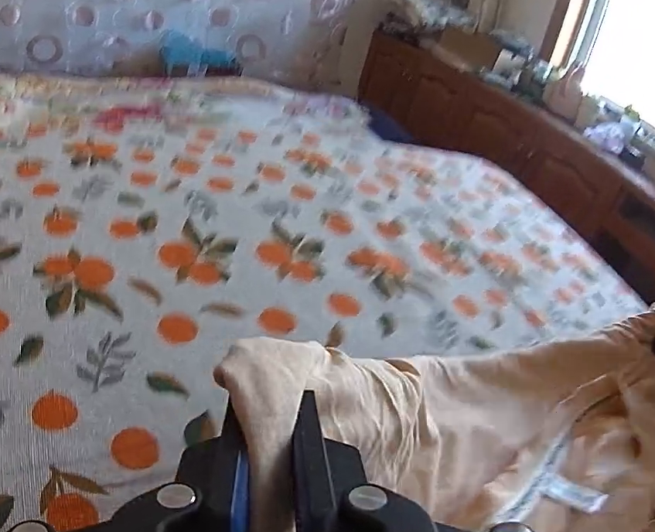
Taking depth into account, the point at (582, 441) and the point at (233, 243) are 0.24 m apart.
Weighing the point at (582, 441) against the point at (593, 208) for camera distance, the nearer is the point at (582, 441).
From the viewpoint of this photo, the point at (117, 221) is 0.28 m away.
